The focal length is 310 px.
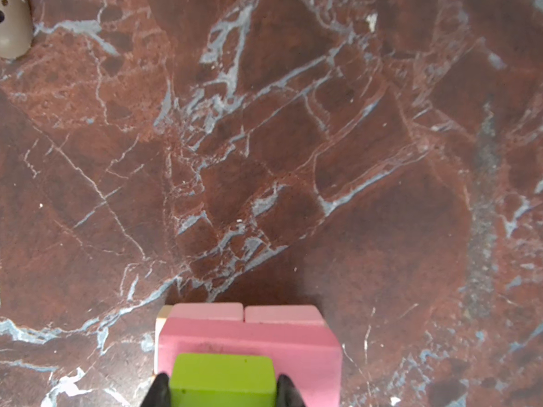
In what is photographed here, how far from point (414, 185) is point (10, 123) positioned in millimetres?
186

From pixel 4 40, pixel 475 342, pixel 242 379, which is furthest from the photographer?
pixel 475 342

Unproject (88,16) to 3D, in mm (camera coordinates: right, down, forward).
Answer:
(-82, -78, 129)

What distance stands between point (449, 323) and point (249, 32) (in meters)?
0.150

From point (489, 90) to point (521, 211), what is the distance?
0.165 feet

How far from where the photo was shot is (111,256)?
137 mm

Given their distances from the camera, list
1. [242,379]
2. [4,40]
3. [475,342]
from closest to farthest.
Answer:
1. [242,379]
2. [4,40]
3. [475,342]

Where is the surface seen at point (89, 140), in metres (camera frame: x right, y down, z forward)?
(-0.085, -0.027, 0.132)

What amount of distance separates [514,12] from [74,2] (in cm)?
18.5

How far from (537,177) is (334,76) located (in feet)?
0.308

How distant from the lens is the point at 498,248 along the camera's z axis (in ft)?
0.505

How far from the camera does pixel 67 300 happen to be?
13.7cm

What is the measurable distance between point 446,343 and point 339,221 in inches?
2.80

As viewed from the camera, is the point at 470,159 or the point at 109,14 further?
the point at 470,159

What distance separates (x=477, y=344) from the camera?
156 millimetres

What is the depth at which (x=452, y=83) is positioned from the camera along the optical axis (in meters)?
0.147

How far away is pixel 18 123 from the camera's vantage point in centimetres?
12.9

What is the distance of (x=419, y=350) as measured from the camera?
0.154 metres

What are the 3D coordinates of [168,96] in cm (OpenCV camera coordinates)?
(-4.7, -4.5, 13.5)

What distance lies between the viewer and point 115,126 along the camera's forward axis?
133mm

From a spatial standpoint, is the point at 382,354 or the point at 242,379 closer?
the point at 242,379

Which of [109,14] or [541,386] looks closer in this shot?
[109,14]

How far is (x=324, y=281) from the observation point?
0.148 metres
